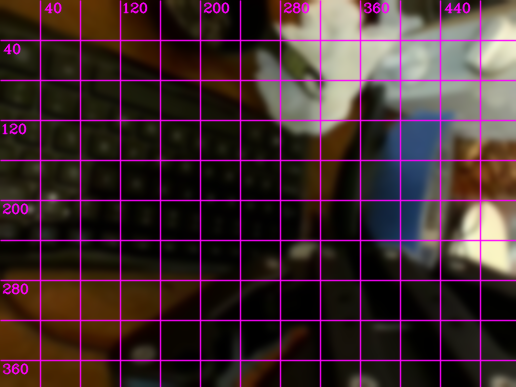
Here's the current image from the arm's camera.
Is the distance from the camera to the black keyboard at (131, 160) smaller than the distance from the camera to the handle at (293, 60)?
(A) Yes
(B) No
A
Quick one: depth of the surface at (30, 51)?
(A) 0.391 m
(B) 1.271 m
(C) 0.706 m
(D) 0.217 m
D
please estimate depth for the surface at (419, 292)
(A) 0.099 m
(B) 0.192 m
A
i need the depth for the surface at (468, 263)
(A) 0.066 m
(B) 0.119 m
B
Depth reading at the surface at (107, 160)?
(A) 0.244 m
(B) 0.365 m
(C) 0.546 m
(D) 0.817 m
A
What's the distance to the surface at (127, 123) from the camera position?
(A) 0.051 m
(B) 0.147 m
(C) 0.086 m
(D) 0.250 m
D
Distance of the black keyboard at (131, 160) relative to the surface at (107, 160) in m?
0.014 m
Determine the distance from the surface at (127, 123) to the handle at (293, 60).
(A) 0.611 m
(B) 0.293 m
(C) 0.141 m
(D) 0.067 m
C
